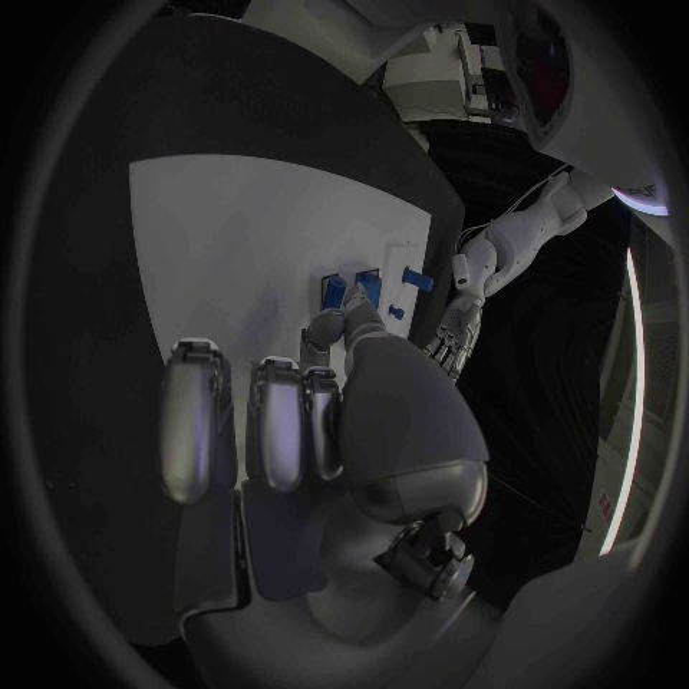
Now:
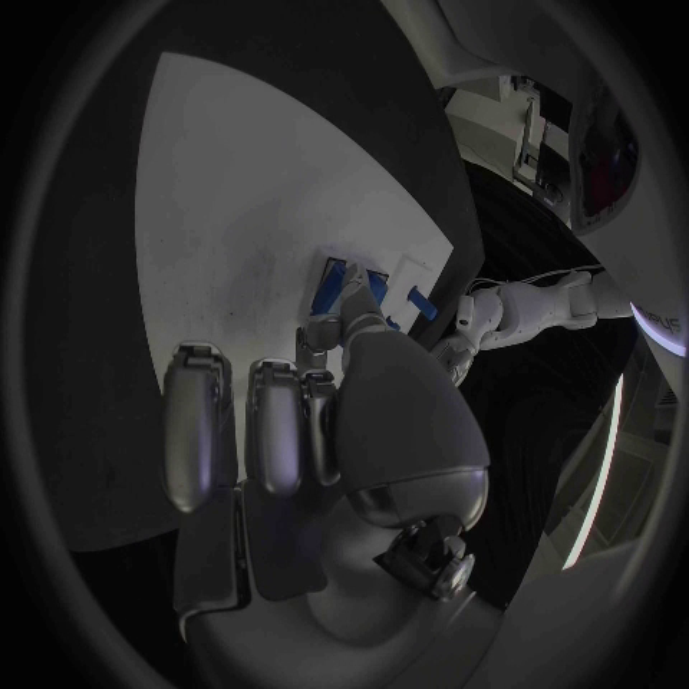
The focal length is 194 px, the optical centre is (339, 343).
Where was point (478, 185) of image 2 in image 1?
[438, 142]
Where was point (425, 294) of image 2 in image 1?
[418, 270]
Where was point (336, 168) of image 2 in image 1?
[306, 200]
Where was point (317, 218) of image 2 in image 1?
[303, 250]
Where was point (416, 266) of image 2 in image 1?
[402, 248]
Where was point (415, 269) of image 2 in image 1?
[402, 251]
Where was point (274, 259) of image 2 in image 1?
[277, 301]
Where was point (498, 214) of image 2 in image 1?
[465, 159]
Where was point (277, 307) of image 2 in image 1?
[290, 341]
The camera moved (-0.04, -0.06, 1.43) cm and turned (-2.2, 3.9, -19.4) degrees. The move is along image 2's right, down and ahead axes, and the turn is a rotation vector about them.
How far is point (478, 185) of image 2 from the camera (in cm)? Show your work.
In image 1: (438, 142)
Lens distortion: too large to triangulate
Estimated depth ≈ 93.7 cm
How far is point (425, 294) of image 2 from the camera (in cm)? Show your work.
In image 1: (418, 270)
Lens distortion: too large to triangulate
Estimated depth ≈ 34.1 cm
